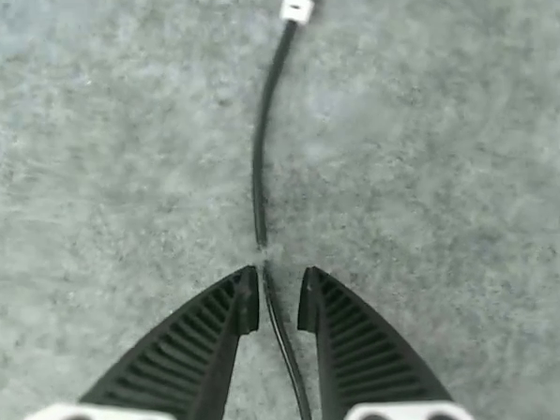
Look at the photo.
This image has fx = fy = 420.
A string stretched from the point at (513, 287) to the point at (176, 72) would measure 13 cm.
From where the picture was taken, the point at (299, 2) is about 13 cm away.
Seen from the camera, the point at (487, 288) lies at a depth of 14 cm.
Between the point at (371, 360) and the point at (325, 190), the more distant from the lens is the point at (325, 190).
The range from the camera to the point at (513, 287) is 14 cm.
Measured from the camera, the point at (176, 72) is 13 cm away.
Relative to the camera, the point at (551, 400) sits at a depth of 14 cm.
